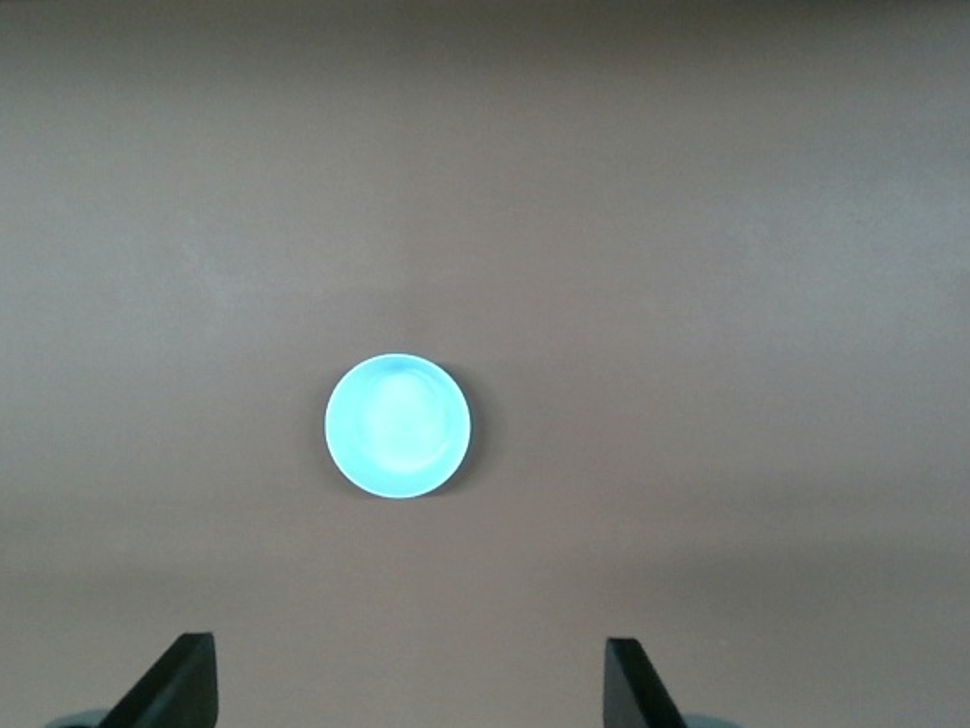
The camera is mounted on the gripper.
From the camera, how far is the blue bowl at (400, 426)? Roughly 583mm.
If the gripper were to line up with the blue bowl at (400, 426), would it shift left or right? Left.
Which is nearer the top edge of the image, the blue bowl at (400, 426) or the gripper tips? The blue bowl at (400, 426).
